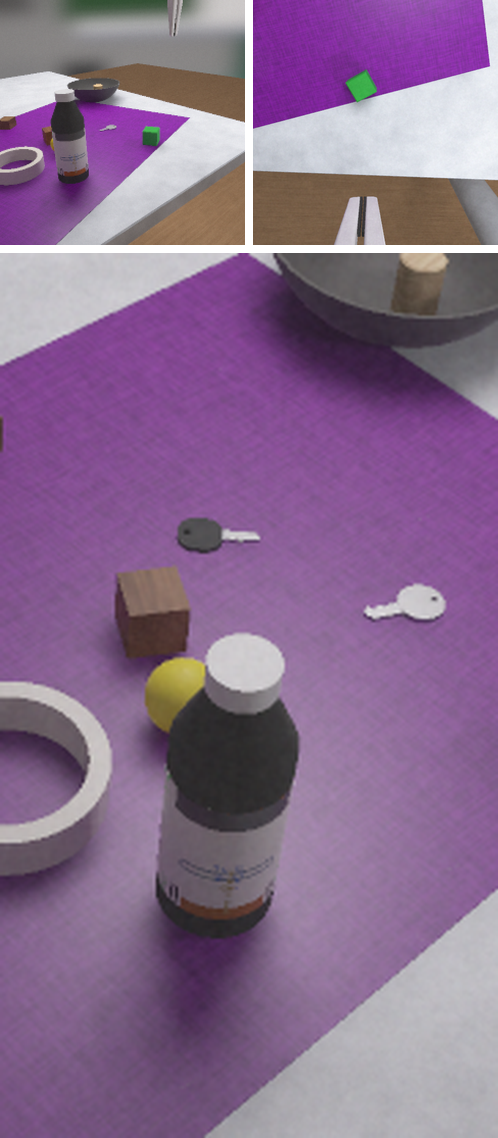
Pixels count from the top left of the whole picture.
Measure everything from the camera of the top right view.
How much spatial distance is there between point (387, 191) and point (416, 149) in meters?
1.08

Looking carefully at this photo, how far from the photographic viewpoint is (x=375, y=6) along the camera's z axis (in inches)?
12.76

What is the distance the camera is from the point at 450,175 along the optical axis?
0.41 metres

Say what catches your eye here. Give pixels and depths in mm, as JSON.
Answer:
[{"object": "cube", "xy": [361, 85], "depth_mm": 327}]

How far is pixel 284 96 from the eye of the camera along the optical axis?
0.36m

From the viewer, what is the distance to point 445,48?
0.34 meters

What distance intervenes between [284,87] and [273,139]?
0.290 ft

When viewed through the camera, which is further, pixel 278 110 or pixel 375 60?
pixel 278 110

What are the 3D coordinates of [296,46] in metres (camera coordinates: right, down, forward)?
(-0.111, -0.107, 0.342)

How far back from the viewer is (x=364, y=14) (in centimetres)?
32.7

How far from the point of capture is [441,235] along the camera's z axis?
1506 millimetres

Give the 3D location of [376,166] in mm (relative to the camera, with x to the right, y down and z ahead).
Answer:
(2, 73, 403)

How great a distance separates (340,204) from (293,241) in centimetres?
41.4

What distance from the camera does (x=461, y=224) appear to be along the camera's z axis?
1.48m

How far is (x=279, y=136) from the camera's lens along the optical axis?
0.39 m

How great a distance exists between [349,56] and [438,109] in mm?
155
